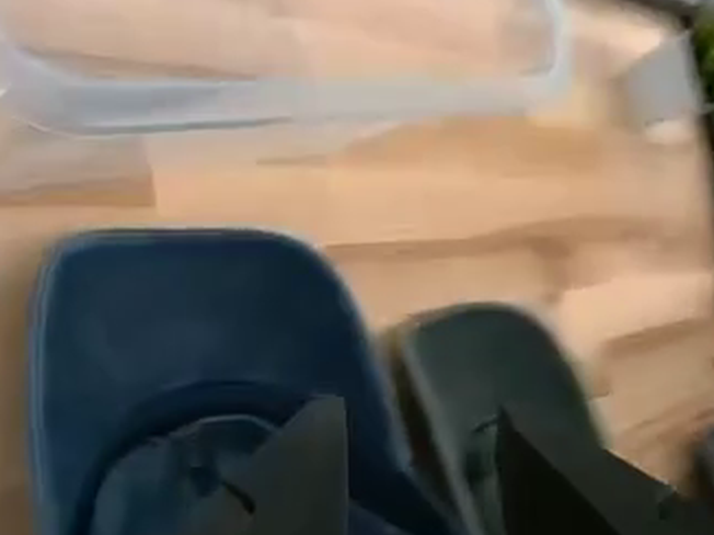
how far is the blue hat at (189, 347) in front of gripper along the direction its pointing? 18 centimeters
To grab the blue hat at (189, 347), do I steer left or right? Left
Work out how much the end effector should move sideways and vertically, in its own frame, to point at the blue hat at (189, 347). Left 9 centimeters / down 6 centimeters
